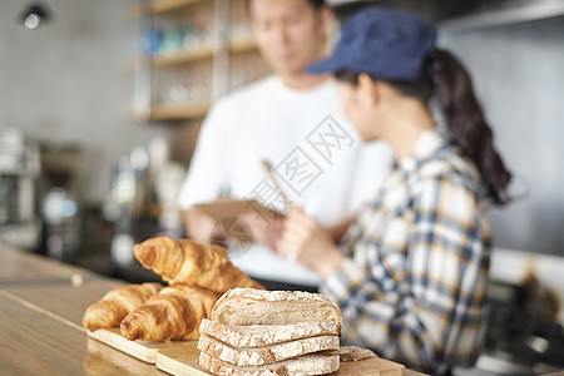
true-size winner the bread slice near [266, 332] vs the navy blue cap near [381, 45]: The navy blue cap
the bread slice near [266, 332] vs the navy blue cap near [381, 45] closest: The bread slice
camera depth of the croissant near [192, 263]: 1.067 meters
